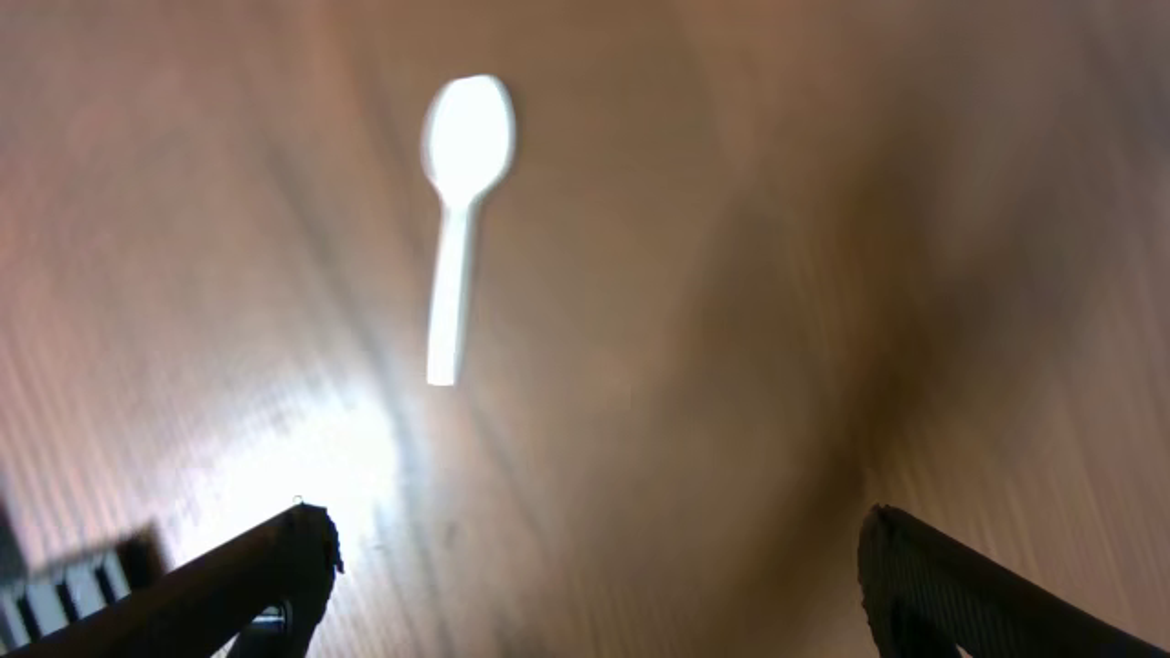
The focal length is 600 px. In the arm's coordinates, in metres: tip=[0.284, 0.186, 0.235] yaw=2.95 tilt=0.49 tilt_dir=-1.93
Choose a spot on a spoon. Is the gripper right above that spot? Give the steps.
Spoon: at (468, 128)
Going straight down, the gripper lands at: (550, 400)
Error right in the image ≈ -0.048 m
Error up in the image ≈ 0.155 m
Image right, in the arm's axes = (cos(yaw), sin(yaw)) = (cos(2.95), sin(2.95)) = (-0.982, 0.190)
Image up, in the arm's axes = (-sin(yaw), cos(yaw)) = (-0.190, -0.982)
Move = error right × image right + error up × image up = -0.048 × (-0.982, 0.190) + 0.155 × (-0.190, -0.982) = (0.018, -0.161) m
New position = tip + move = (0.284, 0.186) + (0.018, -0.161) = (0.302, 0.025) m
Length of the move = √(0.018² + (-0.161)²) = 0.162 m
Lined up (within 0.02 m)? 0.162 ≥ 0.02, so no
